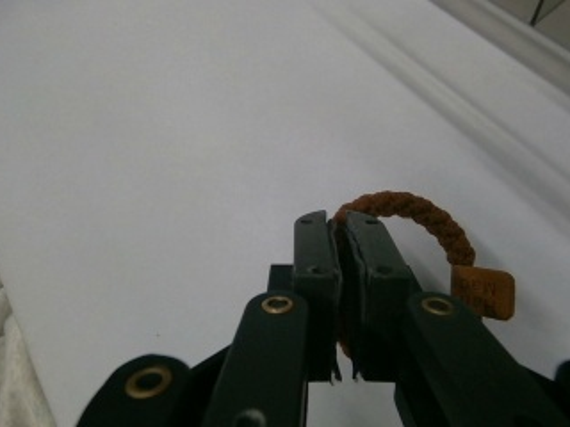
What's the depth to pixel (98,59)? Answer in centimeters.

22.5 cm.

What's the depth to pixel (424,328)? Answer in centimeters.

6.2 cm.

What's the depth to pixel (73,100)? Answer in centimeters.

21.8 cm.

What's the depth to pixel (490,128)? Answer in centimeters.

15.1 cm.

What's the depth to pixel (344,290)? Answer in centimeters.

8.8 cm.

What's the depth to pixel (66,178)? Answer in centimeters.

20.0 cm.

